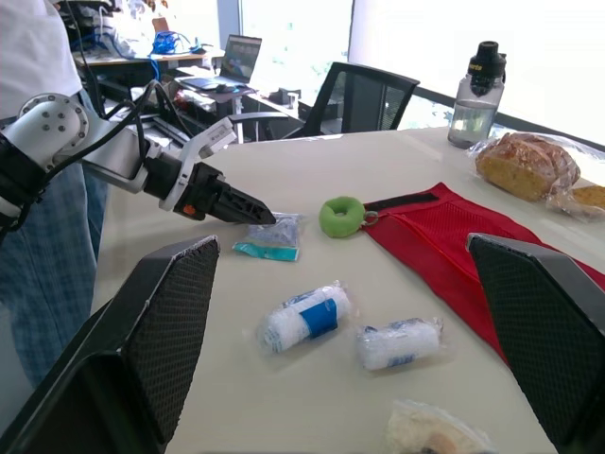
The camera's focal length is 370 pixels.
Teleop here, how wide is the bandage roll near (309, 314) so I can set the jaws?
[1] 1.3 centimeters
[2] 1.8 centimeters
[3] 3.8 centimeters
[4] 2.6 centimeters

3

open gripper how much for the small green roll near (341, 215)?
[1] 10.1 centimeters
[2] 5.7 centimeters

2

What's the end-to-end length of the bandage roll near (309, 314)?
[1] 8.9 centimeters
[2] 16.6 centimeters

1

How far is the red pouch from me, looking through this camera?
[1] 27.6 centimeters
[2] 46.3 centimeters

2

